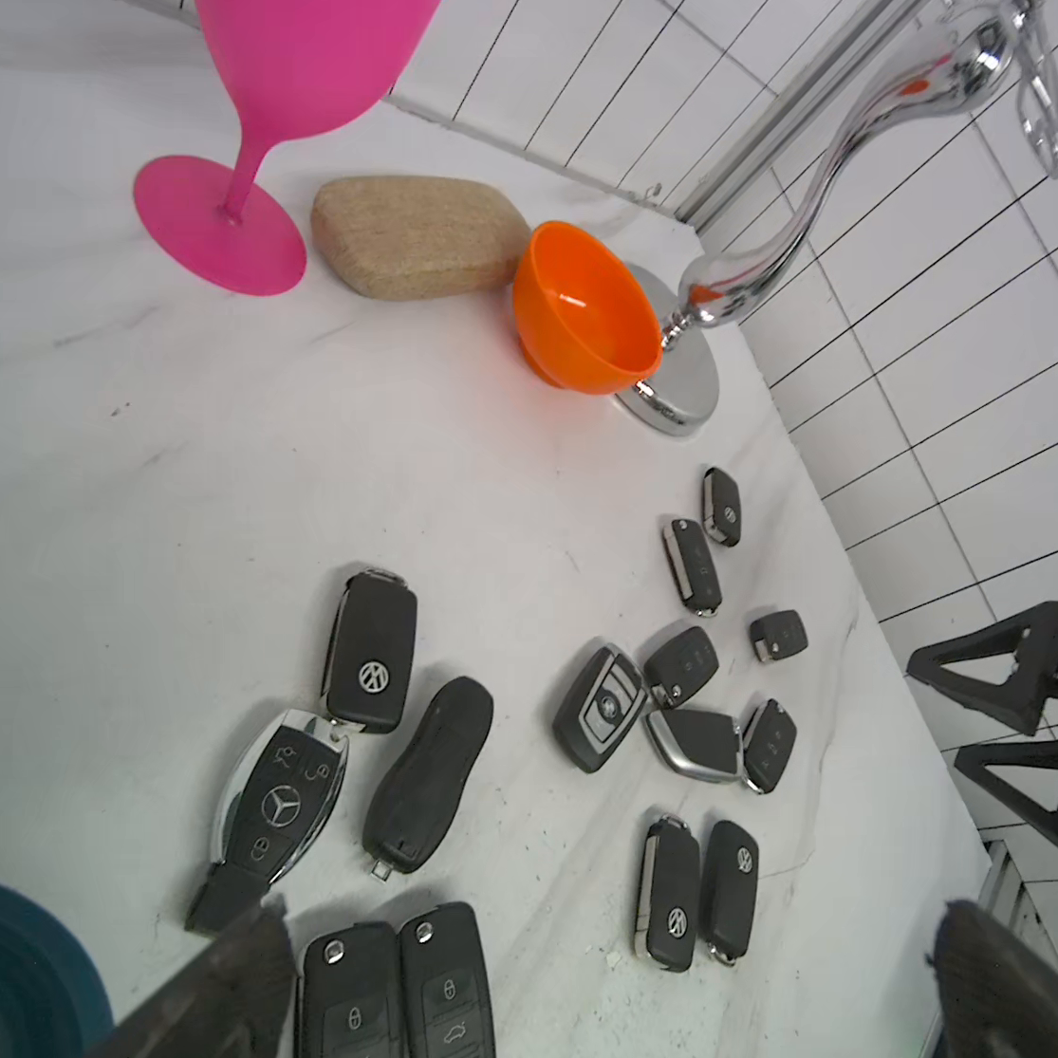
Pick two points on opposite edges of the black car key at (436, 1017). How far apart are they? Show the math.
True size ≈ 3.3 cm
Edge pixels: (405, 1020), (492, 1013)
Size in the image = √((492 − 405)² + (1020 − 1013)²) = 87 px
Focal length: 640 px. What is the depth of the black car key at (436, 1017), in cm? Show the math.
Distance = focal length × true size ÷ size in the image = 640 × 3.3 ÷ 87 = 24.3 cm
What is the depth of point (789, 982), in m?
0.386
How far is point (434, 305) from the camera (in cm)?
40.0
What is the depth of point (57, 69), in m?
0.291
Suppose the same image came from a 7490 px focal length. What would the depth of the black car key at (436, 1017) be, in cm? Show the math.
Distance = focal length × true size ÷ size in the image = 7490 × 3.3 ÷ 87 = 284.1 cm
